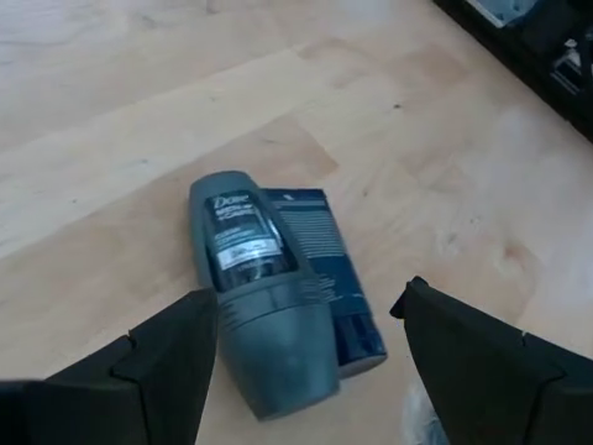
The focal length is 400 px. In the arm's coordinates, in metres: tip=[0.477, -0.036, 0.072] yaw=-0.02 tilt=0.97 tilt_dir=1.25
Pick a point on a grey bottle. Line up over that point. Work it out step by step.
Grey bottle: at (252, 287)
Spot straight below the gripper: (262, 330)
Error right in the image ≈ -0.004 m
Error up in the image ≈ 0.015 m
Image right, in the arm's axes = (cos(yaw), sin(yaw)) = (cos(-0.02), sin(-0.02)) = (1.000, -0.020)
Image up, in the arm's axes = (-sin(yaw), cos(yaw)) = (0.020, 1.000)
Move = error right · image right + error up · image up = -0.004 · (1.000, -0.020) + 0.015 · (0.020, 1.000) = (-0.004, 0.015) m
New position = tip + move = (0.477, -0.036) + (-0.004, 0.015) = (0.473, -0.021) m
Distance to move = √((-0.004)² + 0.015²) = 0.016 m
Lined up to begin with (within 0.02 m)? 0.016 < 0.02, so yes
